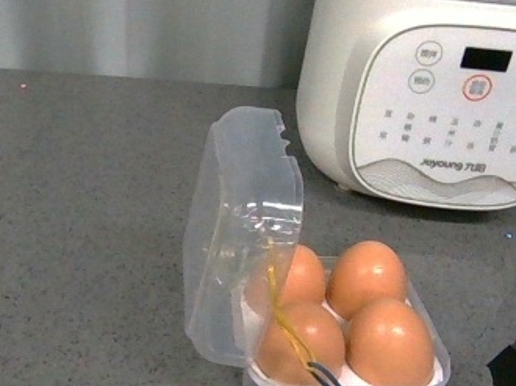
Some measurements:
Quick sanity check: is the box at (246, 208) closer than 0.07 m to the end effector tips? No.
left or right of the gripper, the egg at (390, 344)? right
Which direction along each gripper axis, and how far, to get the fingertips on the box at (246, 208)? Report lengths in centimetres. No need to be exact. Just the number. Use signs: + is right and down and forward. (1, 5, 14)
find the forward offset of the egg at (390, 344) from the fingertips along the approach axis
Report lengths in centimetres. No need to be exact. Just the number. 14
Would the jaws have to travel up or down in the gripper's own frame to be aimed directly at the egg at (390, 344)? down
